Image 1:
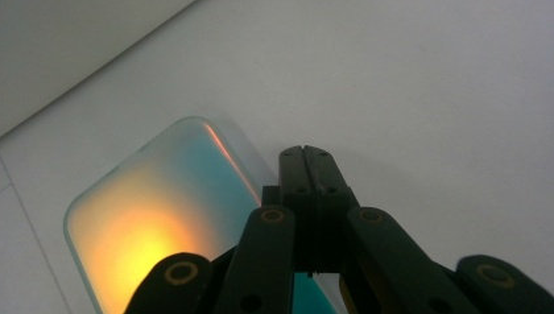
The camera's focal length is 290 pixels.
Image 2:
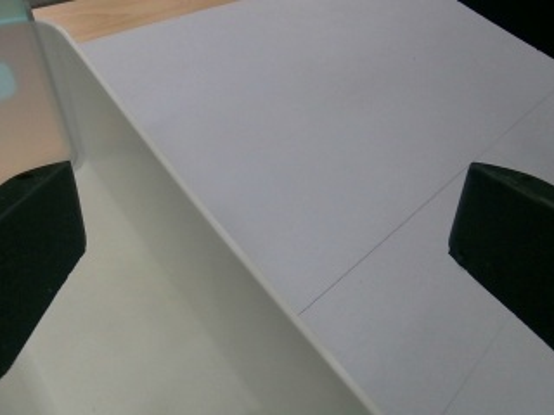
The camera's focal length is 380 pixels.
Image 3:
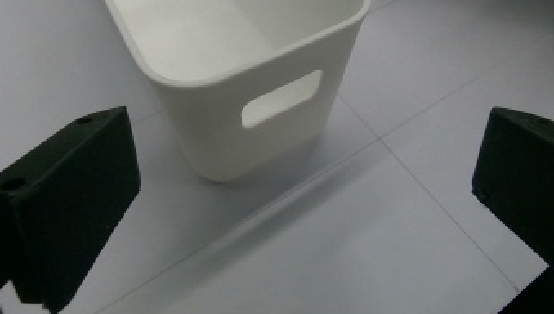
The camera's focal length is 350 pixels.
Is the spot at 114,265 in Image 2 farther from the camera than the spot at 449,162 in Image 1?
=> yes
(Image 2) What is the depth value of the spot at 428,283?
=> 27.0 cm
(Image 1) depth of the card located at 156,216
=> 11.5 cm
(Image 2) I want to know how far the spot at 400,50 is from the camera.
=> 44.3 cm
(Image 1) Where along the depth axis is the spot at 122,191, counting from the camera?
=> 11.9 cm
